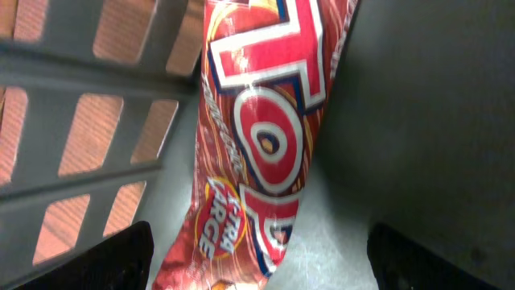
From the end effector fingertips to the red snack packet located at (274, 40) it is 67 millimetres.
